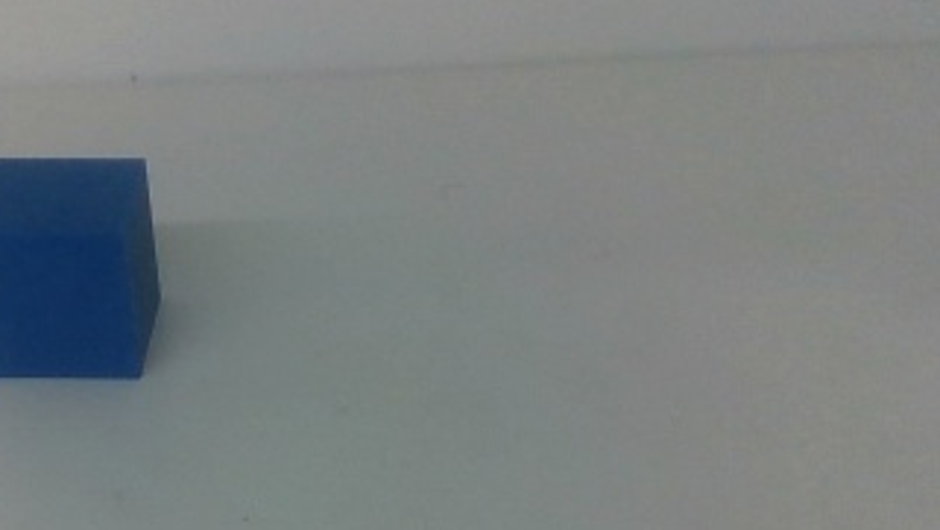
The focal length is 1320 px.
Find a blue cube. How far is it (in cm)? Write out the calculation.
Pixel: (57, 267)
Edges: (55, 159), (55, 376)
Size in pixels = 376 − 159 = 217 px
Real size ≈ 6.5 cm
Depth = focal length × real size ÷ size in pixels = 1320 × 6.5 ÷ 217 = 39.5 cm
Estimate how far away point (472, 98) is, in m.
0.572
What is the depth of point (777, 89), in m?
0.566
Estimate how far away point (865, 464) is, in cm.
35.4
